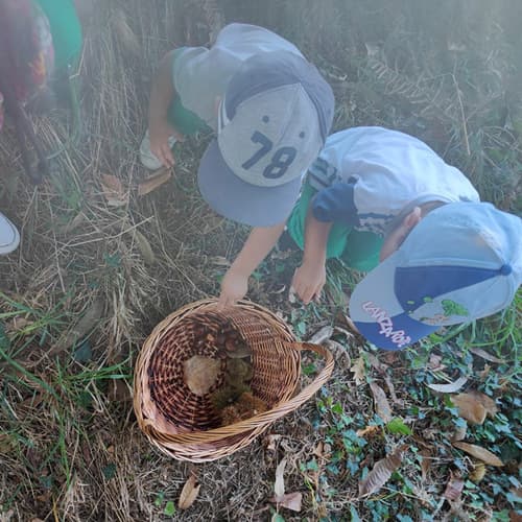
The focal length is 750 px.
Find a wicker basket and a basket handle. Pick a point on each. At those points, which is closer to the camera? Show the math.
Wicker basket: at (196, 412), depth ≈ 141.5 cm
Basket handle: at (269, 413), depth ≈ 116.3 cm
Comparison: 116.3 < 141.5
Answer: basket handle
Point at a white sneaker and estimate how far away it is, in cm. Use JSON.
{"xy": [149, 155], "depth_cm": 130.8}
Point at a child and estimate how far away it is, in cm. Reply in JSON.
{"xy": [246, 128], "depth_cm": 98.9}
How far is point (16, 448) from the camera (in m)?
1.247
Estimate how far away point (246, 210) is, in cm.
106.5
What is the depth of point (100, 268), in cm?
129.4
